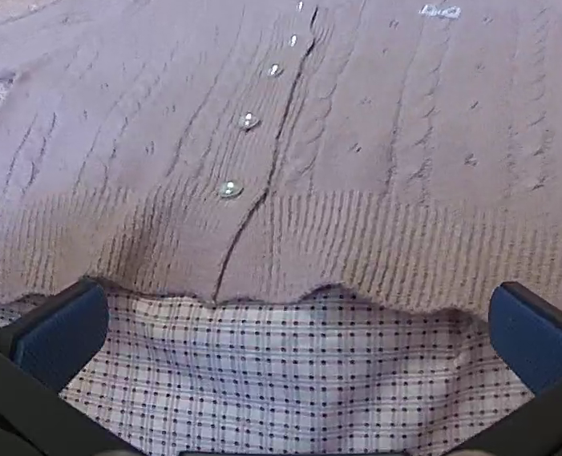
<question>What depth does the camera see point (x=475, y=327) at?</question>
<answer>Approx. 26.0 cm.</answer>
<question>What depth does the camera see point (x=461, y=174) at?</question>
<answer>Approx. 31.3 cm.</answer>
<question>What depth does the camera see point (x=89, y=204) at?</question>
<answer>Approx. 34.5 cm.</answer>
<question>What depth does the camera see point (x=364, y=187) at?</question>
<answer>Approx. 32.1 cm.</answer>
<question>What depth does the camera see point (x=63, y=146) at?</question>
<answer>Approx. 39.8 cm.</answer>
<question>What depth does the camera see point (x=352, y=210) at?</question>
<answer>Approx. 31.0 cm.</answer>
